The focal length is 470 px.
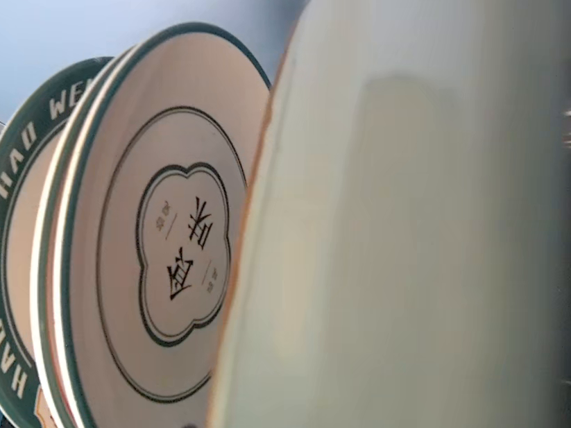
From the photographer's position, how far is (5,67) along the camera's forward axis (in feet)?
1.727

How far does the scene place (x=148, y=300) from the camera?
199 mm

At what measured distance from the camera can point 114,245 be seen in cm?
17.6

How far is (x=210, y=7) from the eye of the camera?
1.239ft

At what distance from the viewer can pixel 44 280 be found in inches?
6.00

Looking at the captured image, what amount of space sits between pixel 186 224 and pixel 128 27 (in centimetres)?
28.1

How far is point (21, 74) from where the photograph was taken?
535mm

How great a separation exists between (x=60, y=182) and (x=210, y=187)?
8.6 centimetres

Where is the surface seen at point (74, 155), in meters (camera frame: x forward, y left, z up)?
(0.156, 0.075, 0.020)

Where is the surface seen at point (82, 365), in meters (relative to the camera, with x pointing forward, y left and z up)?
(0.160, 0.072, -0.050)

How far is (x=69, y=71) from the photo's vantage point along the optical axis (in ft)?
0.690

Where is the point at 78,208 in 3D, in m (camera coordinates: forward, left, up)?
(0.155, 0.073, 0.002)

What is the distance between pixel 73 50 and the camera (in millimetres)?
465

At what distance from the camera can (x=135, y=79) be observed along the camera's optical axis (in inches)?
6.93
